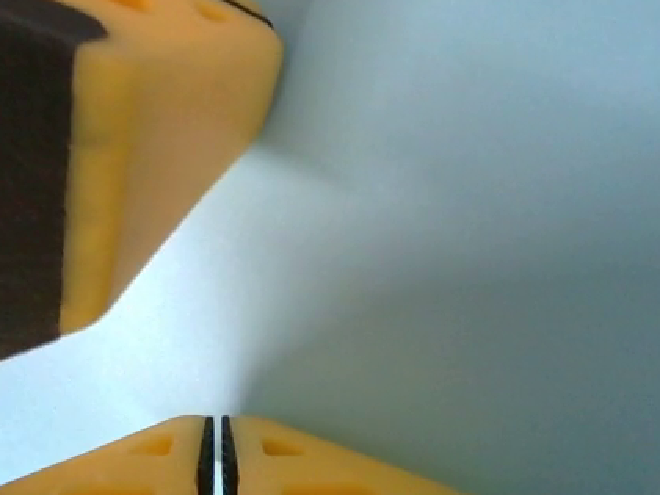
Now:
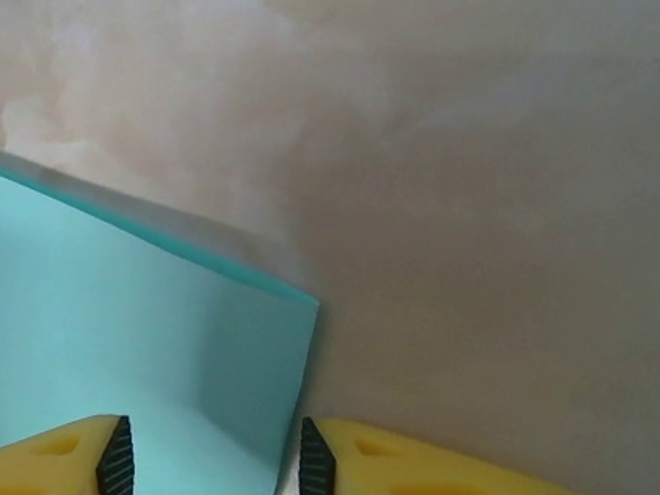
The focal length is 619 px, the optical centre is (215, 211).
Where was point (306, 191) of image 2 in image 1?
out of view
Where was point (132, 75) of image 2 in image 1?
out of view
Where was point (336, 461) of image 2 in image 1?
on the gripper
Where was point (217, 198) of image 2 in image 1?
out of view
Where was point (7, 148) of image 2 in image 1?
out of view
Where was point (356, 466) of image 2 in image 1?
on the gripper
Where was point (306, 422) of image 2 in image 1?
on the gripper
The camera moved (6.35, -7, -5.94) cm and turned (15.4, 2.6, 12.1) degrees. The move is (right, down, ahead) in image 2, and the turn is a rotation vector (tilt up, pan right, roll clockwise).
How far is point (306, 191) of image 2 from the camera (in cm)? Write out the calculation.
In image 1: out of view, so can't triangulate
Depth by eye ≈ 9.2 cm
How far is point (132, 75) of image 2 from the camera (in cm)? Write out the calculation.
In image 1: out of view, so can't triangulate
Depth by eye ≈ 10.8 cm
